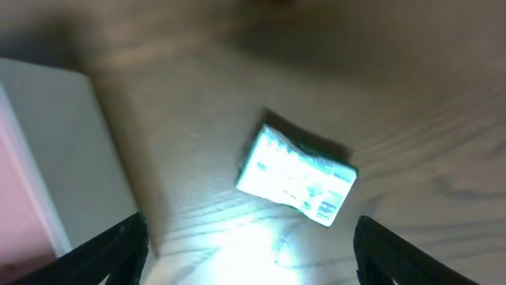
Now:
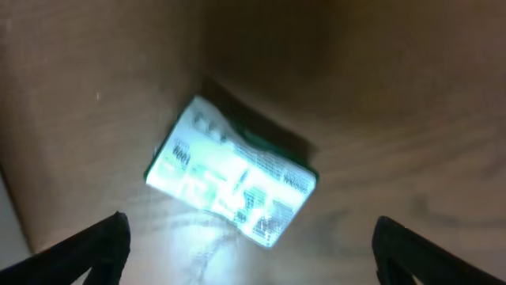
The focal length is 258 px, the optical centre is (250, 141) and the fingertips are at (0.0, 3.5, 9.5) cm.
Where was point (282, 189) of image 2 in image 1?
[333, 182]
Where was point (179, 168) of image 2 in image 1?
[261, 175]
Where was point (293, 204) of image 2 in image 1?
[343, 192]
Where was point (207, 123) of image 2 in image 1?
[277, 143]
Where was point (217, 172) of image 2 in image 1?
[287, 175]
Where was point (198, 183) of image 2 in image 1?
[274, 184]
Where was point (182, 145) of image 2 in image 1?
[261, 159]
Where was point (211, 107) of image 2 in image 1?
[276, 131]
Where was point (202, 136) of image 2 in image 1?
[275, 152]
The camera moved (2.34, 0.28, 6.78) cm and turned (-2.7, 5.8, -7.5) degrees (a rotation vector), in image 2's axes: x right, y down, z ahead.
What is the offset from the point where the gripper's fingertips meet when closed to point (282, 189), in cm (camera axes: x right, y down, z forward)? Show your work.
Same point in image 1: (333, 182)
Lens distortion: small
Without the rotation = (333, 182) rotated by (2.7, -5.8, 7.5) degrees = (300, 177)
Shift in x = 300 − 282 = 18 px
Pixels from centre = 300 − 250 = 50 px
Depth = (focal length × move right − pixels from centre × move ahead) / shift = (258 × 2.34 − 50 × 6.78) / 18 = (603.72 − 339) / 18 = 264.72 / 18 = 14.7 cm
Right of the camera = (x − centre x) × depth / focal length = (282 − 250) × 14.7 / 258 = 1.8 cm
Down from the camera = (y − centre y) × depth / focal length = (189 − 141) × 14.7 / 258 = 2.7 cm
From the fingertips = (right, down, depth) − fingertips = (1.8, 2.7, 14.7) − (0.0, 3.5, 9.5) = (1.8, -0.8, 5.2) cm
Would closing now pinch that exact spot? no
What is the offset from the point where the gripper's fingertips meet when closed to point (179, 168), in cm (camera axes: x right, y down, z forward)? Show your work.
Same point in image 1: (261, 175)
Lens distortion: small
Without the rotation = (261, 175) rotated by (2.7, -5.8, 7.5) degrees = (231, 162)
Shift in x = 231 − 179 = 52 px
Pixels from centre = 231 − 250 = -19 px
Depth = (focal length × move right − pixels from centre × move ahead) / shift = (258 × 2.34 − (-19) × 6.78) / 52 = (603.72 − (-128.82)) / 52 = 732.54 / 52 = 14.1 cm
Right of the camera = (x − centre x) × depth / focal length = (179 − 250) × 14.1 / 258 = -3.9 cm
Down from the camera = (y − centre y) × depth / focal length = (168 − 141) × 14.1 / 258 = 1.5 cm
From the fingertips = (right, down, depth) − fingertips = (-3.9, 1.5, 14.1) − (0.0, 3.5, 9.5) = (-3.9, -2.0, 4.6) cm
Would closing now pinch that exact spot? no
